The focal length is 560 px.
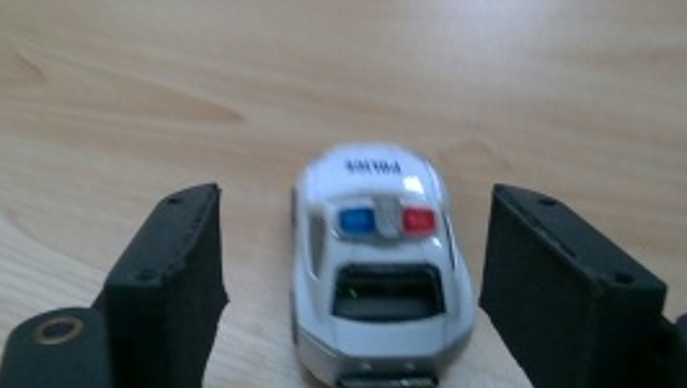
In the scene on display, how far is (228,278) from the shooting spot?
15.1cm

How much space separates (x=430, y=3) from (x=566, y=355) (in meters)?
0.159

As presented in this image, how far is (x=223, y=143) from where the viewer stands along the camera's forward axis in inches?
6.81

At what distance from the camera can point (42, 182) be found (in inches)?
6.42

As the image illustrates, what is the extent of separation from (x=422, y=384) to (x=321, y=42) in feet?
0.403

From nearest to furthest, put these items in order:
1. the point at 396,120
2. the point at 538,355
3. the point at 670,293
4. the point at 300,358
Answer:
the point at 538,355
the point at 300,358
the point at 670,293
the point at 396,120

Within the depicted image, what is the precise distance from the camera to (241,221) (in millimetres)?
160

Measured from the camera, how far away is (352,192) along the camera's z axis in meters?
0.128

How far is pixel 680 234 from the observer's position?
0.536 feet

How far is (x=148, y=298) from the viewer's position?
0.224ft

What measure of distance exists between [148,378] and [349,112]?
0.407ft

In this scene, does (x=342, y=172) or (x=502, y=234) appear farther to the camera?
(x=342, y=172)

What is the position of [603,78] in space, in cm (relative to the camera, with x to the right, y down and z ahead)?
(8.6, -3.8, 19.2)

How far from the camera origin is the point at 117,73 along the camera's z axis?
0.611 feet

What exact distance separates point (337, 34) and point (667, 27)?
0.386 feet

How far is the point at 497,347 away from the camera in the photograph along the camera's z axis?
14.4 centimetres

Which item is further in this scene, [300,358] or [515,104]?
[515,104]

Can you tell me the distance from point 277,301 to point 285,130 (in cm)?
5.6

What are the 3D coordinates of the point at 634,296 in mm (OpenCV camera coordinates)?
(35, 12, 71)

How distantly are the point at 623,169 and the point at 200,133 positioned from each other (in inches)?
5.10

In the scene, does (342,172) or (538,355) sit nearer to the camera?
(538,355)

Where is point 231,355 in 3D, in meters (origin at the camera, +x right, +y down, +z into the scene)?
(-0.029, 0.041, 0.140)

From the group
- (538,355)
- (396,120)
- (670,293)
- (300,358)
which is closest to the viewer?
(538,355)
